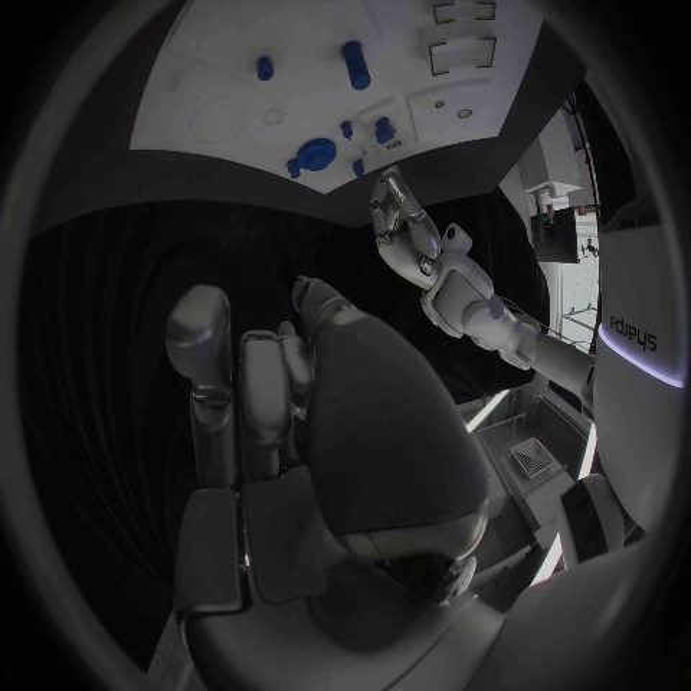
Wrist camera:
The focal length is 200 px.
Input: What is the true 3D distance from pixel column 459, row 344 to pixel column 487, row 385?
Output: 38.1 cm
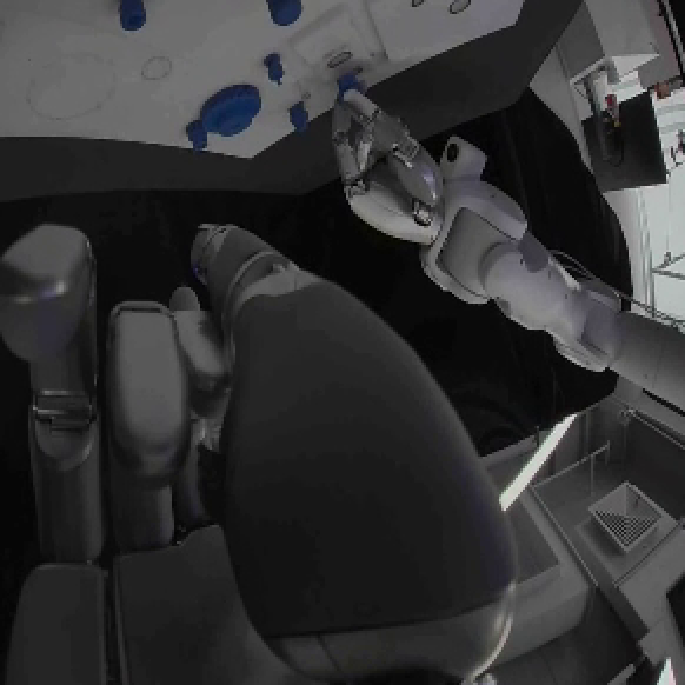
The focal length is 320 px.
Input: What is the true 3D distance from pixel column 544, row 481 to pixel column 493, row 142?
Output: 228.8 cm
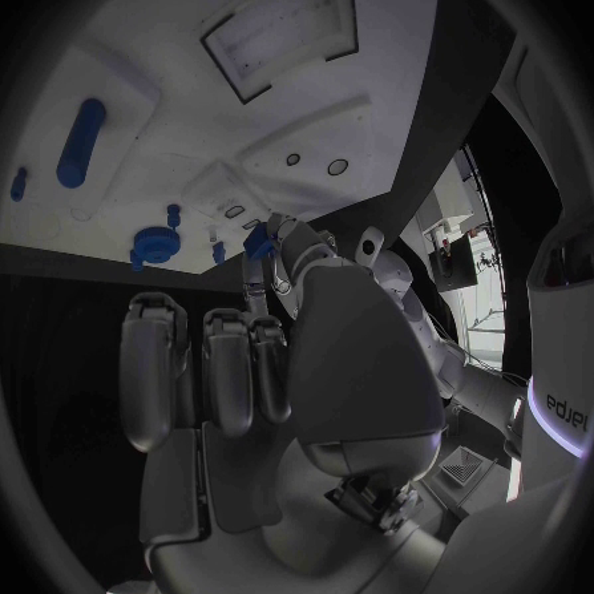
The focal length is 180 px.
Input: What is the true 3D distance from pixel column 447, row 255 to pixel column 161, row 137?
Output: 180.0 cm
